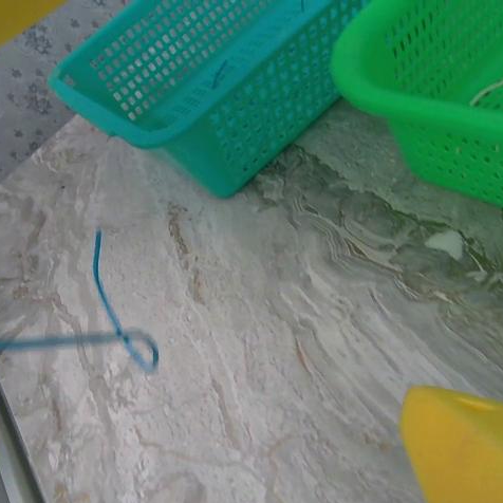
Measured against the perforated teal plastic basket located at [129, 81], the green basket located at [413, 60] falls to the right in the image.
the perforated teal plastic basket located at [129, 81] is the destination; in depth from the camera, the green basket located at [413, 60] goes farther
